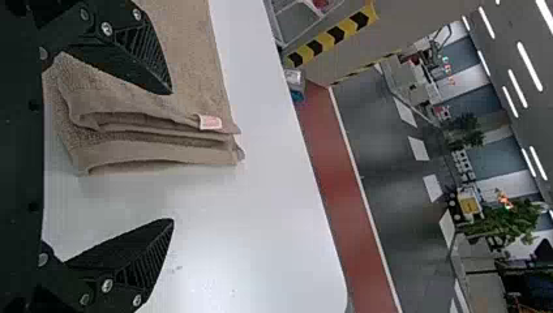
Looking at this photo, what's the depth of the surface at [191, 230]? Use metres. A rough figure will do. 0.25 metres
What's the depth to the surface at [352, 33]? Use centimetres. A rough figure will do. 207 centimetres
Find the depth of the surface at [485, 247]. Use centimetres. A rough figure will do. 773 centimetres
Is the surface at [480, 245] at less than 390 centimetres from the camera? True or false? false
